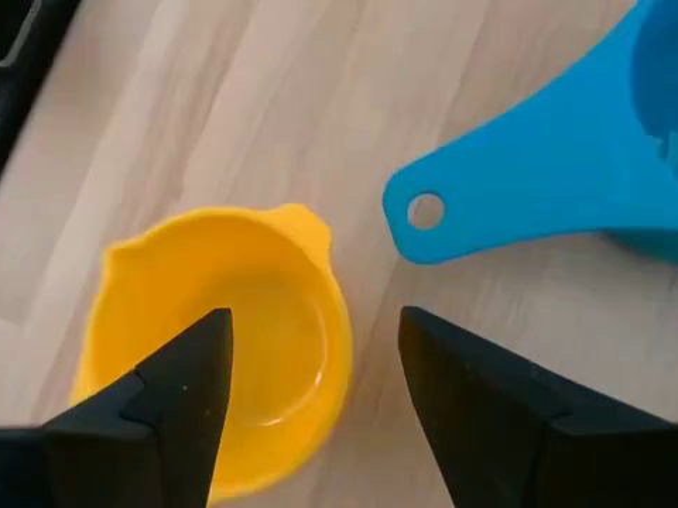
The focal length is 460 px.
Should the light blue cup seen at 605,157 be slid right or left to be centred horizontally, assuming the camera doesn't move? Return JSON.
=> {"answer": "left"}
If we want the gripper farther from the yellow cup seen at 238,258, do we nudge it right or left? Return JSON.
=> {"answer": "right"}
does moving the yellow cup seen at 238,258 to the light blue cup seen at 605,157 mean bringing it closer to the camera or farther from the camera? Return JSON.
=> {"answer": "closer"}
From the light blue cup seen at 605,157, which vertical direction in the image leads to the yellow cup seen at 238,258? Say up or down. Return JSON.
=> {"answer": "down"}
